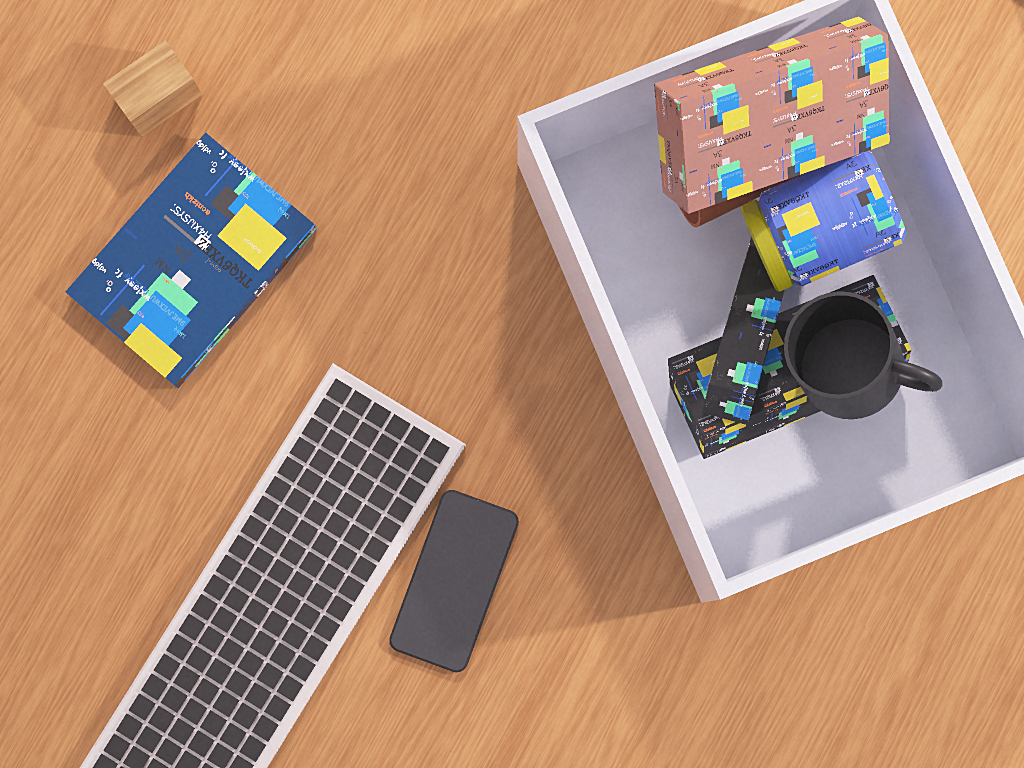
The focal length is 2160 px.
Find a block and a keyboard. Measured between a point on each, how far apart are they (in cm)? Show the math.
Block: at (153, 88), depth ≈ 178.1 cm
Keyboard: at (283, 585), depth ≈ 177.3 cm
Offset in the image plane ≈ 42.4 cm
Depth offset = 178.1 − 177.3 = 0.8 cm
Distance = √(offset in the image plane² + depth offset²) = √(42.4² + 0.8²) = 42.4 cm
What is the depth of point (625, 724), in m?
1.773
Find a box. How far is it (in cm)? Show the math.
Pixel: (773, 113)
Edges: (660, 152), (888, 77)
Apparent span = √((888 − 660)² + (152 − 77)²) = 240 px
Real span ≈ 18.7 cm
Depth = focal length × real span ÷ apparent span = 2160 × 18.7 ÷ 240 = 168.3 cm
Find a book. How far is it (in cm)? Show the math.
Pixel: (191, 260)
Edges: (122, 339), (261, 179)
Apparent span = √((261 − 122)² + (339 − 179)²) = 212 px
Real span ≈ 17.7 cm
Depth = focal length × real span ÷ apparent span = 2160 × 17.7 ÷ 212 = 180.3 cm
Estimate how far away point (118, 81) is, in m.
1.782
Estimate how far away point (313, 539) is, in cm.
177.8
